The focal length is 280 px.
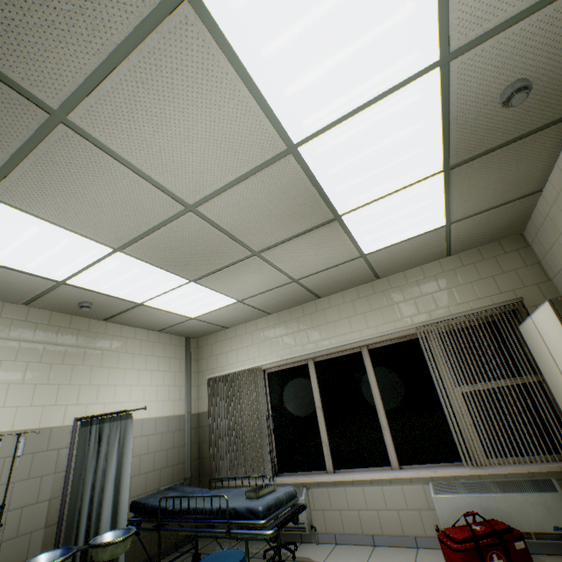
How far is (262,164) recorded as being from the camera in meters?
2.12

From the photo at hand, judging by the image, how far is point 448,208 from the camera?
117 inches

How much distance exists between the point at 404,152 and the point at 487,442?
3.25m

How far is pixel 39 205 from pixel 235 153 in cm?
158

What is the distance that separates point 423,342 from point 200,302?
3.32 m

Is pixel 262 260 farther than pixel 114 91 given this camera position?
Yes

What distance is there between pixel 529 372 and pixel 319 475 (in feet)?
9.99

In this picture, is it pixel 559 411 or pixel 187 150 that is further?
pixel 559 411

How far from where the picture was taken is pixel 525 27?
5.02 feet

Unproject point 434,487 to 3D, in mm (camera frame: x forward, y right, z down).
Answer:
(3291, 1795, 2422)

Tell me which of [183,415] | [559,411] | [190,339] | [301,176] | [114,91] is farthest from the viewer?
[190,339]

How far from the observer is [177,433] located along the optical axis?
4879mm

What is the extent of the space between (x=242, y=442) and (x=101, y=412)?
218 centimetres

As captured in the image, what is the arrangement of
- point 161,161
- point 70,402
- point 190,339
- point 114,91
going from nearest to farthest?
point 114,91 < point 161,161 < point 70,402 < point 190,339

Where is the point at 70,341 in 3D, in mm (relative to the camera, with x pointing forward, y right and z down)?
(3902, -2921, 835)

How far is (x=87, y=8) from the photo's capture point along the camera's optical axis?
1.22m

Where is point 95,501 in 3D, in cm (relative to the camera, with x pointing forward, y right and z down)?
(301, -199, 237)

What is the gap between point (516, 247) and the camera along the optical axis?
370 cm

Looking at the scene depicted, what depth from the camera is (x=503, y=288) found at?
3627mm

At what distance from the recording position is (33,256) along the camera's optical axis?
2.71 m

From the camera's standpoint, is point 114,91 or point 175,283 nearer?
point 114,91

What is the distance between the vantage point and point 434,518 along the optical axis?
327 cm

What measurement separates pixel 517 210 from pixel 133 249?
13.8ft
